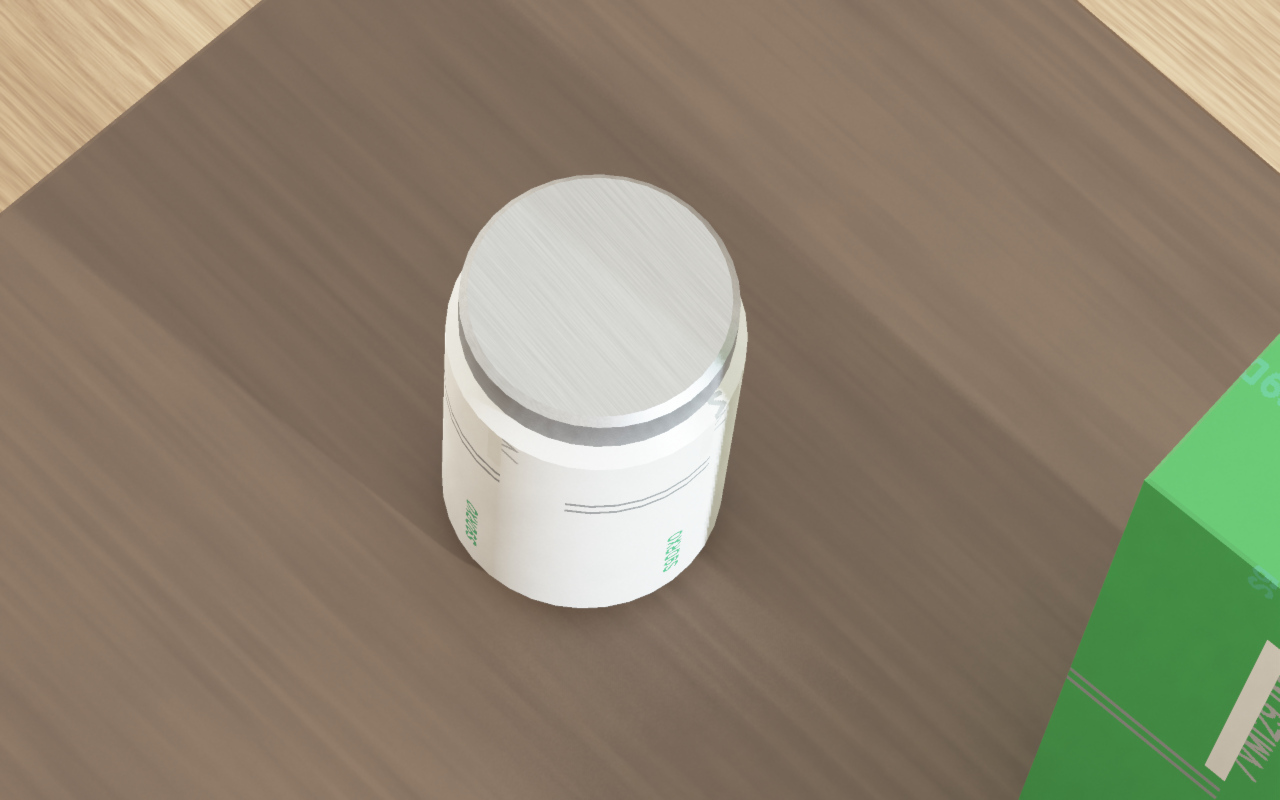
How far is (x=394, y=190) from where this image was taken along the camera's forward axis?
115.2 cm

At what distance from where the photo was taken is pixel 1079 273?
1.152m

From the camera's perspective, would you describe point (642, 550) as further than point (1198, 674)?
Yes

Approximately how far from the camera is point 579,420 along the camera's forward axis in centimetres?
100.1

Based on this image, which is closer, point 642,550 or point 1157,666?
point 1157,666

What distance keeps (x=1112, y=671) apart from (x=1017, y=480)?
0.487 feet

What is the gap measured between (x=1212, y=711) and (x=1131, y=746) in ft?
0.164

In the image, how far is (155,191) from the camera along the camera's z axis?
1.148m

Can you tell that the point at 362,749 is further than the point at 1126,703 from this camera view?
Yes

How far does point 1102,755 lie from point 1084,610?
93 millimetres

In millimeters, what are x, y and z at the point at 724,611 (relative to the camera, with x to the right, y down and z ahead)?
(22, 55, 1104)

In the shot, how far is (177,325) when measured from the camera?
1.131 meters

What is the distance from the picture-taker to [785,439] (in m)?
1.126

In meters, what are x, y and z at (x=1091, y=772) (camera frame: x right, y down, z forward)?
(0.110, 0.091, 1.035)

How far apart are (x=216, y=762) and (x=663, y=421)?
0.526ft

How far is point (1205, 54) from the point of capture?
86.31 inches

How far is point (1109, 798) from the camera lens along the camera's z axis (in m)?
1.038
